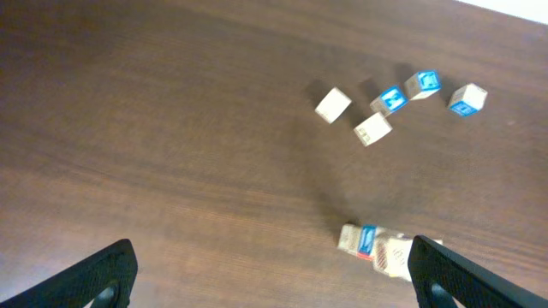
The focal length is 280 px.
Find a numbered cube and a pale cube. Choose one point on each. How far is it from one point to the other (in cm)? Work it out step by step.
Numbered cube: pixel (468, 97), depth ~ 40.2 cm
Pale cube: pixel (373, 128), depth ~ 37.3 cm
Difference in the image plane ~ 15.8 cm
Depth difference = 40.2 - 37.3 = 2.9 cm
Total distance = sqrt(difference in the image plane**2 + depth difference**2) = sqrt(15.8**2 + 2.9**2) = 16.1 cm
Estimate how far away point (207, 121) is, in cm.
37.9
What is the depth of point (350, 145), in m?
0.397
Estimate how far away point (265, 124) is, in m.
0.388
